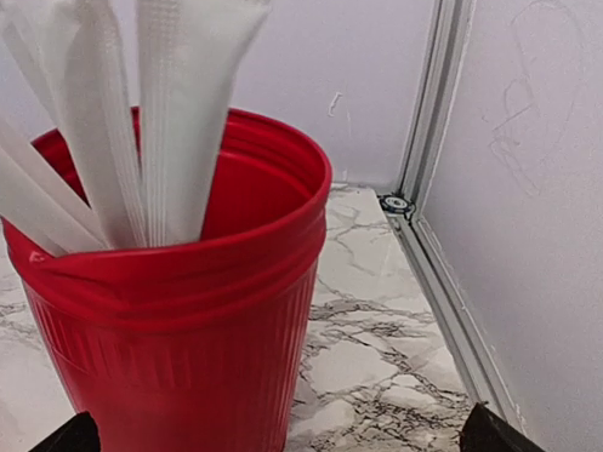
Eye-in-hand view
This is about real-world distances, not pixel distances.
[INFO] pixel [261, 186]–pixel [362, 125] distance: 33.5 cm
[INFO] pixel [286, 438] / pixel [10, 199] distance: 18.7 cm
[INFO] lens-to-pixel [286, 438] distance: 20.3 cm
